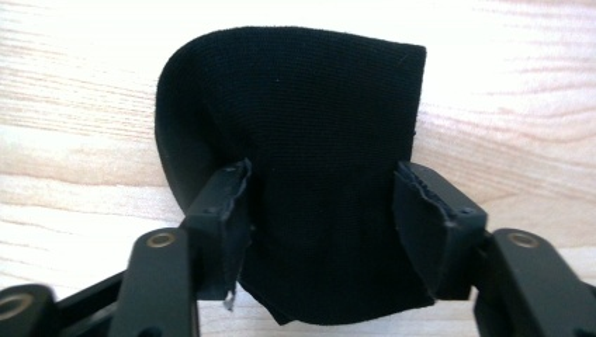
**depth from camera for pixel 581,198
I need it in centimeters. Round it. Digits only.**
11

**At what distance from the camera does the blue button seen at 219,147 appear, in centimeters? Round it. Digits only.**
not in frame

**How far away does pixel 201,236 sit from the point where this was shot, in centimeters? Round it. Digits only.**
7

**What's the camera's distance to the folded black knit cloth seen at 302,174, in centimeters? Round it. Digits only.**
9

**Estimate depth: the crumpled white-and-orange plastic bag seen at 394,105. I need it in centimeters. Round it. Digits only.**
not found

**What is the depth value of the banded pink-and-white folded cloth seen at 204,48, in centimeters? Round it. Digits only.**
not found

